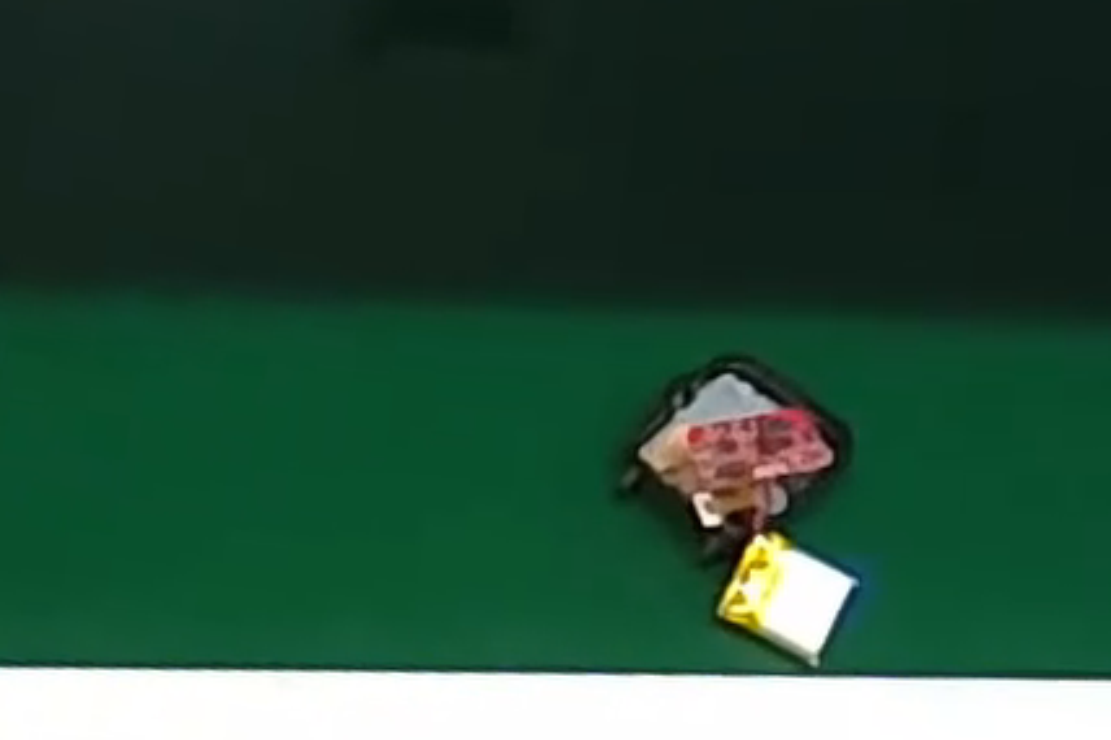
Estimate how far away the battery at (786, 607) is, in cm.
33.6
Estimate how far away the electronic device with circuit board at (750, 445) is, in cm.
35.7
